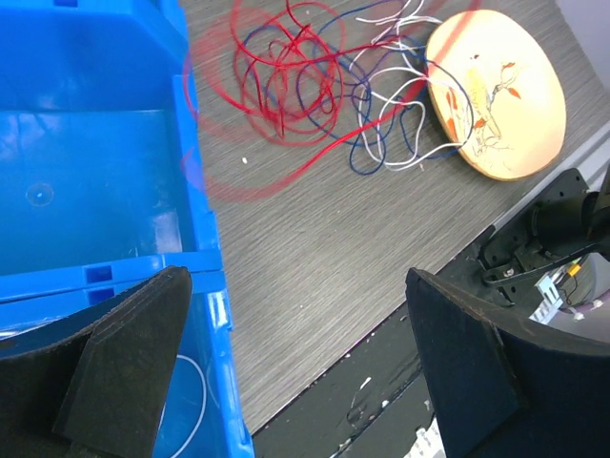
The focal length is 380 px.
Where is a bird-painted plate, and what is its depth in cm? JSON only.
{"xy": [502, 69], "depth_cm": 44.1}
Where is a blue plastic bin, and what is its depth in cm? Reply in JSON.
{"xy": [98, 129], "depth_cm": 28.4}
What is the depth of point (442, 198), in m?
0.392
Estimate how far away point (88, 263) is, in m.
0.268
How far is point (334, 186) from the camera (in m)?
0.350
